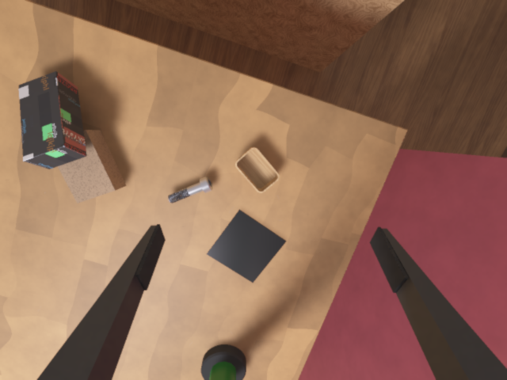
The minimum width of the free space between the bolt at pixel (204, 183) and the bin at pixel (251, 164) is 2.0 inches.
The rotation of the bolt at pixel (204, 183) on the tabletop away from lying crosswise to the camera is 22°.
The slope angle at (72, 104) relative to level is 90°.
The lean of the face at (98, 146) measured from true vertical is 1°.
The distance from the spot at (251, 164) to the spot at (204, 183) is 3.2 inches.
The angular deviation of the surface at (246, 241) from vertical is 90°.
